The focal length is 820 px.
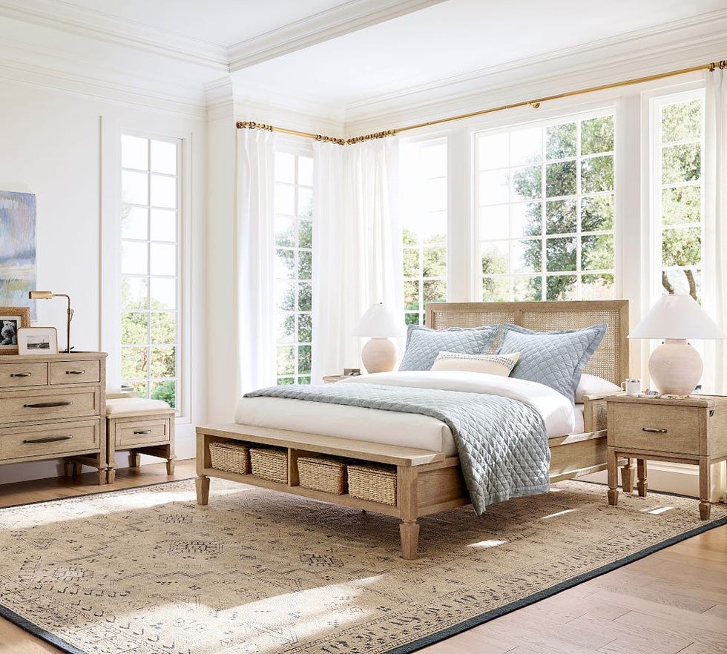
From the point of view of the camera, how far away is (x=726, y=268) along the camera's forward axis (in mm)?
4551

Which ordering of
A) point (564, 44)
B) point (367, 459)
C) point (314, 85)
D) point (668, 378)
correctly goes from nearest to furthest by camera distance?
point (367, 459), point (668, 378), point (564, 44), point (314, 85)

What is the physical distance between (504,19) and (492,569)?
3.12m

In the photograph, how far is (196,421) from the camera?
6.24m

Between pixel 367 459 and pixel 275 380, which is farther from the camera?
pixel 275 380

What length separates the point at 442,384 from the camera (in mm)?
4414

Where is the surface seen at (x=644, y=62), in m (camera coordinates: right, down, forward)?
(1.71, -1.61, 5.02)

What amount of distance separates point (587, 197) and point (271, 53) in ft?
7.50

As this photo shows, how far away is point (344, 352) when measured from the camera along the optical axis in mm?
6672

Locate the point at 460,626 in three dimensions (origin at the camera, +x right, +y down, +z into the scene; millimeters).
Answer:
(312, 963, 2646)

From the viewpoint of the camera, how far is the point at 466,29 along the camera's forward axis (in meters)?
4.90

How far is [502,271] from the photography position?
5.85m

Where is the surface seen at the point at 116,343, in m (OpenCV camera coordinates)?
(-1.72, 0.12, 5.72)

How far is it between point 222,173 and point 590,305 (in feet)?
9.43

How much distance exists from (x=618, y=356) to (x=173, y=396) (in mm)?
3209

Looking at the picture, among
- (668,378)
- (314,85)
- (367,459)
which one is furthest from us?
(314,85)

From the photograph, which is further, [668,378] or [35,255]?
[35,255]

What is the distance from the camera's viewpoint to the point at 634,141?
510 centimetres

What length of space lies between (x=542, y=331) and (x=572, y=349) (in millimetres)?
619

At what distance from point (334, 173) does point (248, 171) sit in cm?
85

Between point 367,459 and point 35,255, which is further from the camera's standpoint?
point 35,255

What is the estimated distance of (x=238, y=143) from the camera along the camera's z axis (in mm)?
6090

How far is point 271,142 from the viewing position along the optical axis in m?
6.24
